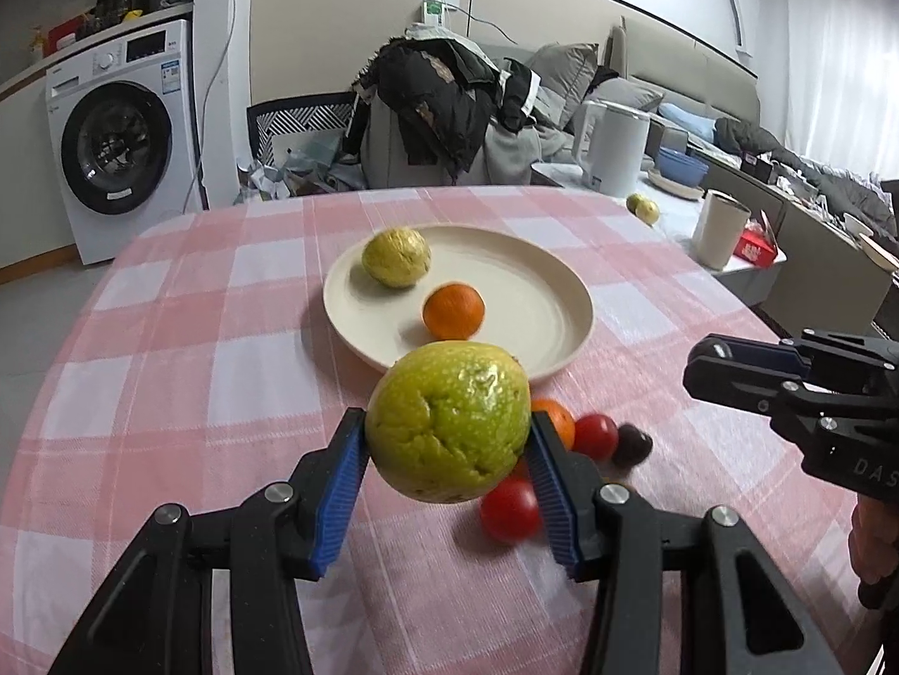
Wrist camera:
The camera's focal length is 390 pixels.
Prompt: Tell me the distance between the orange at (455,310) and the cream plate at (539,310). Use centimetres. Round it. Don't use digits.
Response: nine centimetres

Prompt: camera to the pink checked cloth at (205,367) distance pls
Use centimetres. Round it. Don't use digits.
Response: twenty-three centimetres

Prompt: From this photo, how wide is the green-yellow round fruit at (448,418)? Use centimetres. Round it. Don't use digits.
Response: five centimetres

